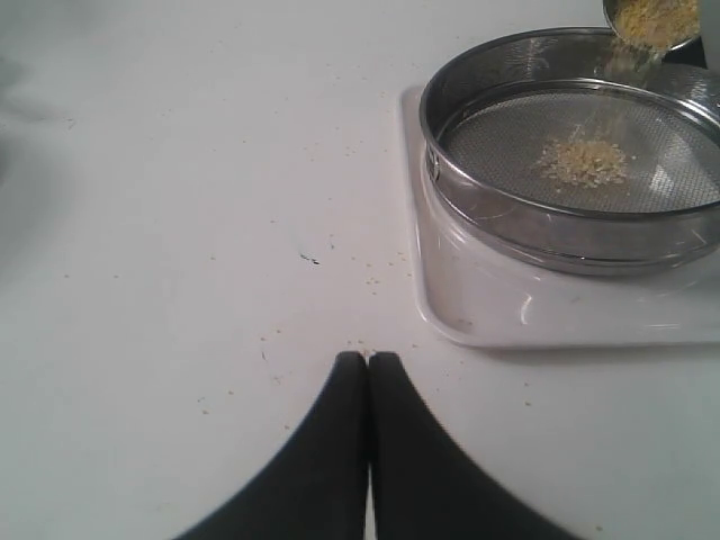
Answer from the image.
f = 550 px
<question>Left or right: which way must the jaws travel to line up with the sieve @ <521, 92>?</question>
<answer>right</answer>
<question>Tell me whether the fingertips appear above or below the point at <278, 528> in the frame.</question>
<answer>above</answer>
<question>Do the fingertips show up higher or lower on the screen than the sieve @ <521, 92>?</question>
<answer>lower</answer>
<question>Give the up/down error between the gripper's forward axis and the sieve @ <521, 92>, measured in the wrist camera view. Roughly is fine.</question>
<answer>up 31 mm</answer>
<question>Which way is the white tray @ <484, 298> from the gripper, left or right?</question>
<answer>right</answer>
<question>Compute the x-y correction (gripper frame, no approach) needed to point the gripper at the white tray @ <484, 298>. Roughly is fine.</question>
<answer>right 66 mm; down 60 mm</answer>
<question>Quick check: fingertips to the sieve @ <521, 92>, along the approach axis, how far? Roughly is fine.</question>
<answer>about 342 mm</answer>
